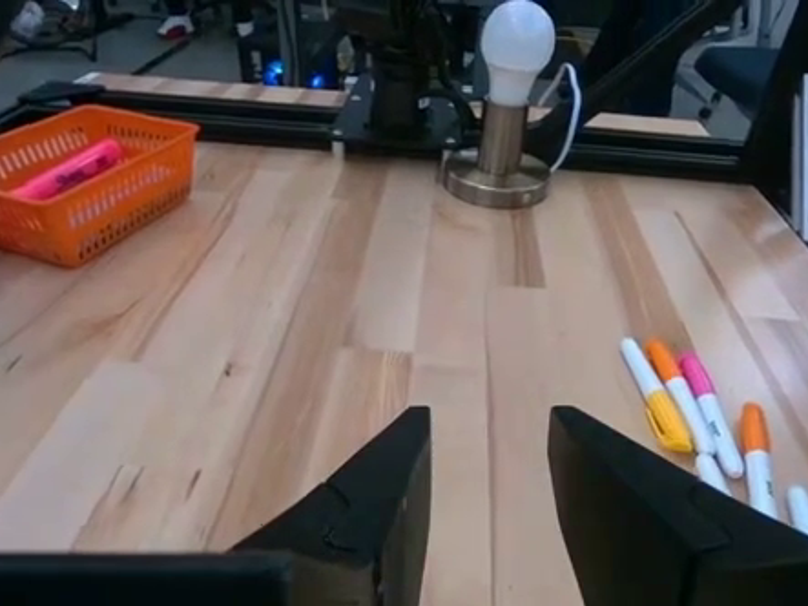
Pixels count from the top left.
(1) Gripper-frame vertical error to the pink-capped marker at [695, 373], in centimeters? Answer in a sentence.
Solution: Move the gripper 8.2 cm down.
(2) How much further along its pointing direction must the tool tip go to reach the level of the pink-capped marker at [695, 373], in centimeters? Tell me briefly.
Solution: Around 21.6 cm forward.
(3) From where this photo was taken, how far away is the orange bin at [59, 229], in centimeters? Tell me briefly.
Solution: Roughly 37.7 cm from the viewpoint.
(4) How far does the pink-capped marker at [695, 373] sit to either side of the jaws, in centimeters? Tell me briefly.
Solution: From here, 13.6 cm right.
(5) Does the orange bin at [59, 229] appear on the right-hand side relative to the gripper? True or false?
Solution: false
